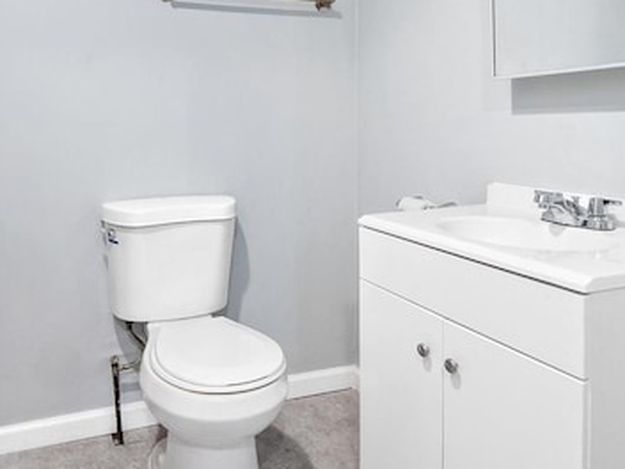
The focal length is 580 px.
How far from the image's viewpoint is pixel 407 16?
196cm

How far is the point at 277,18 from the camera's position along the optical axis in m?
2.04

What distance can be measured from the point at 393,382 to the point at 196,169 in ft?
3.20

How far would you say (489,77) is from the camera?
1701 mm

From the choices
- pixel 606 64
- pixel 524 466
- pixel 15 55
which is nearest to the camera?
pixel 524 466

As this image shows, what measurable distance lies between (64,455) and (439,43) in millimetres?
1759

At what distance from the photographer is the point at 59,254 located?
5.88ft

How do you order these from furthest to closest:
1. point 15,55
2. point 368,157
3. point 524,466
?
point 368,157 → point 15,55 → point 524,466

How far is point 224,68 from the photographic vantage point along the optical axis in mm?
1972

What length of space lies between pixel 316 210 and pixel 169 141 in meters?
0.63

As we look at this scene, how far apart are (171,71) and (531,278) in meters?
1.33

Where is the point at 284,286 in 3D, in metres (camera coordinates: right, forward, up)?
(-0.11, 2.21, -0.19)

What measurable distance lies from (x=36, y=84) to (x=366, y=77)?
3.88ft

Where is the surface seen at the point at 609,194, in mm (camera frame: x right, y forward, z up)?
(664, 1435, 97)

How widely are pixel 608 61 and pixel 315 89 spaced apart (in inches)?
40.4

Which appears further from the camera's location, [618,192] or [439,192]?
[439,192]

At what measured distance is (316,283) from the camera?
89.6 inches

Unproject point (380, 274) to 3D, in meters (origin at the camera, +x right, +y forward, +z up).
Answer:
(0.16, 1.44, -0.09)

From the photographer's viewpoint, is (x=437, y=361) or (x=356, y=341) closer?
(x=437, y=361)

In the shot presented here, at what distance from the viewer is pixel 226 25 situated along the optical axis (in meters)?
1.95

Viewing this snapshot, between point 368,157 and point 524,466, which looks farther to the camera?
point 368,157

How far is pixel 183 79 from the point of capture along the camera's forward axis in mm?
1903

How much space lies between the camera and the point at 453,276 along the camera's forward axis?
1228 millimetres
